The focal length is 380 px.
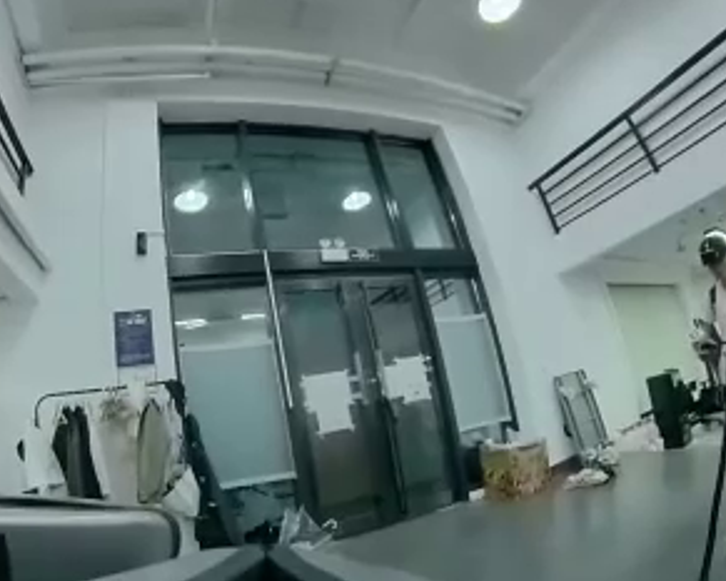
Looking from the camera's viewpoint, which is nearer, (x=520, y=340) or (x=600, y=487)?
(x=600, y=487)

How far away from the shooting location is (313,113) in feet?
14.889

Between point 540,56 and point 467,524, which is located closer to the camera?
point 467,524

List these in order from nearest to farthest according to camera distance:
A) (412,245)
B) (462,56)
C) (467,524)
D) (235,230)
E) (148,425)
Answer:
(148,425)
(467,524)
(235,230)
(412,245)
(462,56)

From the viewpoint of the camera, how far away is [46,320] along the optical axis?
2.294 m

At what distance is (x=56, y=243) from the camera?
255.9 centimetres

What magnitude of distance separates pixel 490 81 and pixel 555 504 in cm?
602.5

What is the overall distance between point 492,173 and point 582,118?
1.464 meters

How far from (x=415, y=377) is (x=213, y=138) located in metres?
3.539

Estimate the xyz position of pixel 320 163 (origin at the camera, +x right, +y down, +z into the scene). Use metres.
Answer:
(-0.487, -1.588, 4.667)

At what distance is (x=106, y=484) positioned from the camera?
175.5 cm

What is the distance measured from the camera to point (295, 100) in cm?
432.5

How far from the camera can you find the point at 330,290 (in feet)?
12.912

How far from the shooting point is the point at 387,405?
12.168 ft

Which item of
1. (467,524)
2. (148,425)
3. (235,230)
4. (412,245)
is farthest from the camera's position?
(412,245)

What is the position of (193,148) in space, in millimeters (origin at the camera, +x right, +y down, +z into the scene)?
(-1836, -1676, 3941)

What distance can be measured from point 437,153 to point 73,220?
183.93 inches

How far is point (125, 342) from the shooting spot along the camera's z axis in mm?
2536

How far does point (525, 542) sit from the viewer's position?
7.596 feet

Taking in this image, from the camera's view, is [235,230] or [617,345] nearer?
[235,230]

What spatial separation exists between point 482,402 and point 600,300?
9.235 ft

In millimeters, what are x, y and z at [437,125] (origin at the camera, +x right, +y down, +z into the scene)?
(1094, -2322, 5360)

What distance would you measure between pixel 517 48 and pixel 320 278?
4.855 meters
